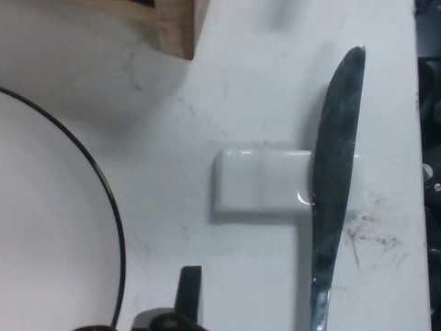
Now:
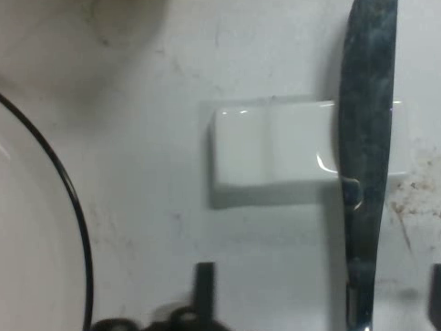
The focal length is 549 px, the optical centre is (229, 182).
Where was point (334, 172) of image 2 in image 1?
[308, 204]
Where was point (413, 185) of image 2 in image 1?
[364, 218]
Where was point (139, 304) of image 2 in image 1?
[151, 293]
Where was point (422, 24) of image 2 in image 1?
[380, 97]
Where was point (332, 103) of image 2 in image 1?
[309, 152]
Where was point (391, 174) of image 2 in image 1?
[349, 208]
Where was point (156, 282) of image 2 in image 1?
[165, 277]
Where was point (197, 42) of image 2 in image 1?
[210, 94]
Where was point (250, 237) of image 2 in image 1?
[239, 248]
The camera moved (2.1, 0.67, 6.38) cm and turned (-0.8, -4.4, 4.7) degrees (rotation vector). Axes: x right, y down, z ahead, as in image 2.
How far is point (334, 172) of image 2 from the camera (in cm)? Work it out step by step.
Match in image 1: (308, 204)
Lens distortion: small
Without the rotation = (308, 204) rotated by (0.8, 4.4, -4.7) degrees = (353, 188)
Disparity in x = 353 - 334 = 19 px
Pixels from centre = 353 - 229 = 124 px
Depth = (focal length * move right - pixels from centre * move ahead) / disparity = (549 * 2.1 - 124 * 6.38) / 19 = (1152.9 - 791.12) / 19 = 361.78 / 19 = 19.0 cm
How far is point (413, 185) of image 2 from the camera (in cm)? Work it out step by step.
Match in image 1: (364, 218)
Lens distortion: small
Without the rotation = (364, 218) rotated by (0.8, 4.4, -4.7) degrees = (412, 198)
Disparity in y = 198 - 185 = 13 px
Pixels from centre = 198 - 182 = 16 px
Depth = (focal length * move down - pixels from centre * move ahead) / disparity = (549 * 0.67 - 16 * 6.38) / 13 = (367.83 - 102.08) / 13 = 265.75 / 13 = 20.4 cm
